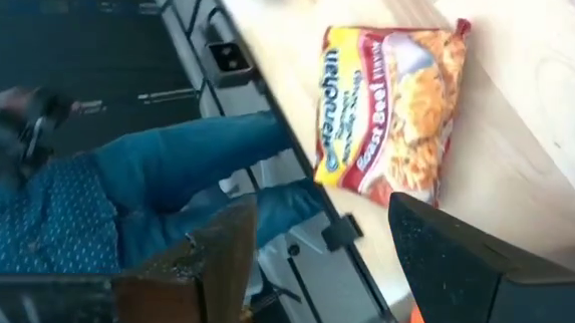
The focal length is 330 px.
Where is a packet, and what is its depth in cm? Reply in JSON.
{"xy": [392, 67], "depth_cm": 19.6}
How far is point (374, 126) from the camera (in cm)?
20.9
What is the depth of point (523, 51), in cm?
16.9
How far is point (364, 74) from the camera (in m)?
0.211
